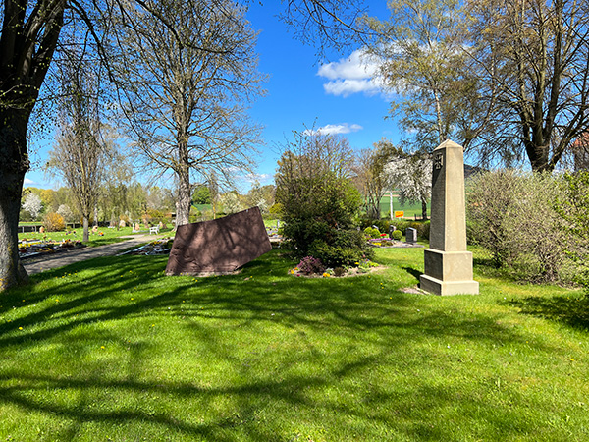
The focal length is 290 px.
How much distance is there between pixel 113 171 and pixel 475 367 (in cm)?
3069

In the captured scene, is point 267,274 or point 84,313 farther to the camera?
point 267,274

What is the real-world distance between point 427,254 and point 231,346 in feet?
16.2

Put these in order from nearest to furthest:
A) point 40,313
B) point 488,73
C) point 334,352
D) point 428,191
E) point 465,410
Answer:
point 465,410 < point 334,352 < point 40,313 < point 488,73 < point 428,191

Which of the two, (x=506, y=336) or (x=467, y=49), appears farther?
(x=467, y=49)

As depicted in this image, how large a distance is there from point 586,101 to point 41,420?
17.6 meters

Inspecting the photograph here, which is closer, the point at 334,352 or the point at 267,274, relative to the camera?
the point at 334,352

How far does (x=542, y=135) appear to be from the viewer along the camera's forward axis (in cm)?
1300

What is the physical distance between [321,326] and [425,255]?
3641mm

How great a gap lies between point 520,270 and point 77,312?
9.94 meters

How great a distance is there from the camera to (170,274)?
8523mm

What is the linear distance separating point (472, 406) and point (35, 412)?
3.98m

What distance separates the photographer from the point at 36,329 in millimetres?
4578

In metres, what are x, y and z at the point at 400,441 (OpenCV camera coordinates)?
(0.83, 1.73, 2.27)

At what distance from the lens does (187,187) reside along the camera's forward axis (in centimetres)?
1398

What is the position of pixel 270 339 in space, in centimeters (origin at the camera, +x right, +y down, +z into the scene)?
(-35, 172, 421)

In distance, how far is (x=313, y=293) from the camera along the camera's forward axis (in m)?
6.63

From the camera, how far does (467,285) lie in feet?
20.3

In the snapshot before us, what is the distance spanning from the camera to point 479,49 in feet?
41.9

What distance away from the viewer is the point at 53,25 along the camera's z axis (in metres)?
6.71

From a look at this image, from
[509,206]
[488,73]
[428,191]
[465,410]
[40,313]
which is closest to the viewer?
[465,410]

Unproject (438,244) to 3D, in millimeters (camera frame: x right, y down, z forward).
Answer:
(3194, 512, 6441)

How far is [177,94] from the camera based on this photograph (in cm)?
1316
